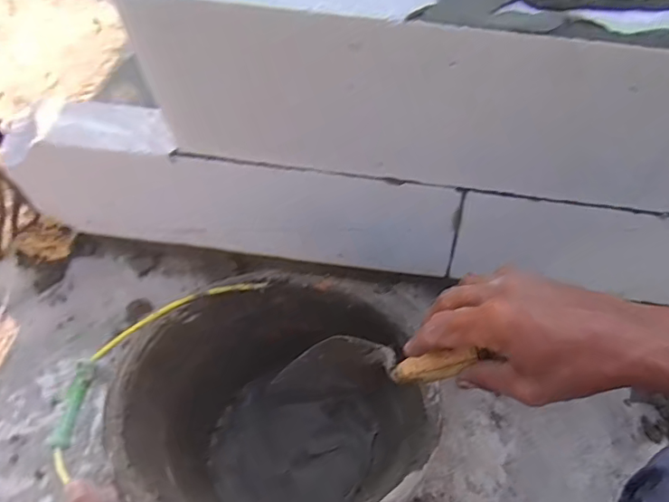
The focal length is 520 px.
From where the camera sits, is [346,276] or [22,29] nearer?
[346,276]

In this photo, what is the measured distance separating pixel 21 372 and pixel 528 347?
0.698 m

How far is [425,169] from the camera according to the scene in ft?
1.847

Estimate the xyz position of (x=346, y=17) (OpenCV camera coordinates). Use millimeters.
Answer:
(12, -188, 428)

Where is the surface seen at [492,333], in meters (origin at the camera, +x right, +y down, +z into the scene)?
(0.100, 0.052, 0.317)

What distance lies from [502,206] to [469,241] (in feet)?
0.227

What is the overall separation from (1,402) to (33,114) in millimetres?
374

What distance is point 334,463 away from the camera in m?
0.591

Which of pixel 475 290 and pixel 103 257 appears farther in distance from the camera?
pixel 103 257

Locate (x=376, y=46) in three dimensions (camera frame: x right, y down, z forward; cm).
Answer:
(3.7, -17.1, 43.9)

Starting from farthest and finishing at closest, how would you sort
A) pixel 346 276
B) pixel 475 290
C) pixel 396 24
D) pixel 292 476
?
pixel 346 276 > pixel 292 476 > pixel 396 24 > pixel 475 290

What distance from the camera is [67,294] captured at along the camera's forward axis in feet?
2.630

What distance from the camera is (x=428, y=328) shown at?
0.364m

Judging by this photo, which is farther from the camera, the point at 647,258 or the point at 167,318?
the point at 647,258

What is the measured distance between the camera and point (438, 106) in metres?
0.493

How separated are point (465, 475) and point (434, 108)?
43.5 centimetres

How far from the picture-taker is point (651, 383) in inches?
11.09

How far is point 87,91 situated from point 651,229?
96.0 cm

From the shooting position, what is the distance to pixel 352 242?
764 millimetres

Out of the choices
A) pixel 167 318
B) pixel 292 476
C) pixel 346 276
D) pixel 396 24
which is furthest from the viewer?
pixel 346 276

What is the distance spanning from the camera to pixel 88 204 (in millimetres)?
777

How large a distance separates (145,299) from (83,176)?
18.9 cm

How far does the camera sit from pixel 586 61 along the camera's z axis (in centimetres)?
41.3
